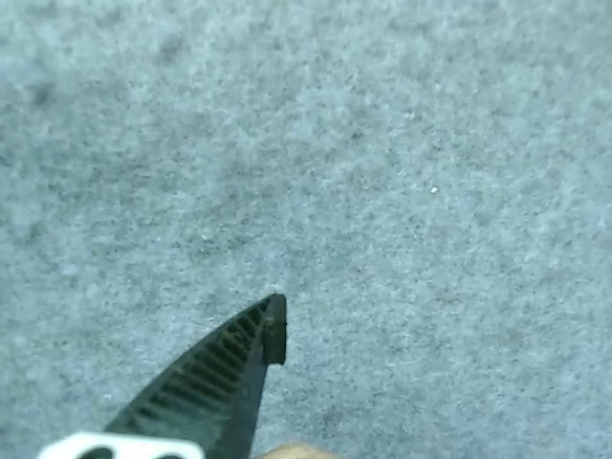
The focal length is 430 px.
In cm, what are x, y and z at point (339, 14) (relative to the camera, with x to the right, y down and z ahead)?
(0.8, -7.2, 14.3)

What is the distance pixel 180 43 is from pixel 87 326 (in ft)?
0.34

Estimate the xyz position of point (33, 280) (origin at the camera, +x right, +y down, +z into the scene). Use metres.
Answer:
(-0.100, 0.018, 0.153)

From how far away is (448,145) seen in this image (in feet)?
0.50

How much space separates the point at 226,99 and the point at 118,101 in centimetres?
3.6

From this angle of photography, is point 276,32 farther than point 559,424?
No

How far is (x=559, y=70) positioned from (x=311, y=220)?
0.10 m

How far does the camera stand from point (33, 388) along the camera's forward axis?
15.9cm

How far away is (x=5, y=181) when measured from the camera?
14.7 centimetres

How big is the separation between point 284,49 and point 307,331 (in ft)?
0.33

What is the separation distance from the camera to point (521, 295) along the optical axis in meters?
0.16

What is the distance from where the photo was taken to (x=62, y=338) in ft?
0.51

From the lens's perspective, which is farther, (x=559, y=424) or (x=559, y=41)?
(x=559, y=424)

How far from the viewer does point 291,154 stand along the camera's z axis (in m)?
0.15

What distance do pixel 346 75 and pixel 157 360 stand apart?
0.404 feet

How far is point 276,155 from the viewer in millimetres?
150

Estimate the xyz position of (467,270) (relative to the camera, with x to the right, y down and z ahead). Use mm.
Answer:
(56, 15, 160)

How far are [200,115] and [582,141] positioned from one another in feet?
0.44

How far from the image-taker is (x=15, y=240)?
0.493ft

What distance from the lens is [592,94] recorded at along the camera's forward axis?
15.2 cm
